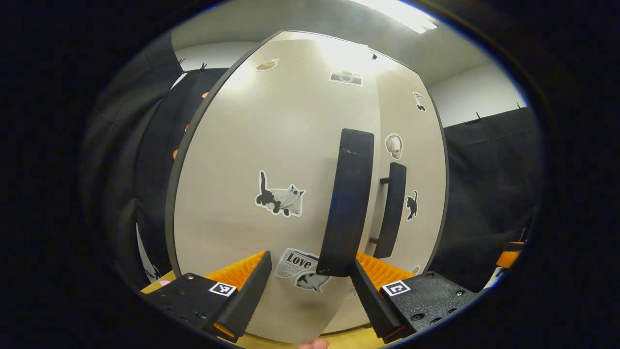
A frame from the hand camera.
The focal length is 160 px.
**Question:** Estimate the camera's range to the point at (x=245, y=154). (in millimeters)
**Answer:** 170 millimeters, roughly.

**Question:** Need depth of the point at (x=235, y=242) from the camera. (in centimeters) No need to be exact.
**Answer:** Close to 15 centimeters.

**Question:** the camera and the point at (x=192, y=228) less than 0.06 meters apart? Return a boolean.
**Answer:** false

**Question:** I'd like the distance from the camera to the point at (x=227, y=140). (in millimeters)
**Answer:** Roughly 171 millimeters from the viewpoint.

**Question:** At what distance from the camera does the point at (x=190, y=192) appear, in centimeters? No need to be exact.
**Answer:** Estimated at 15 centimeters.

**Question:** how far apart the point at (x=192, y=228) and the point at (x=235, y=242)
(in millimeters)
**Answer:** Roughly 63 millimeters.

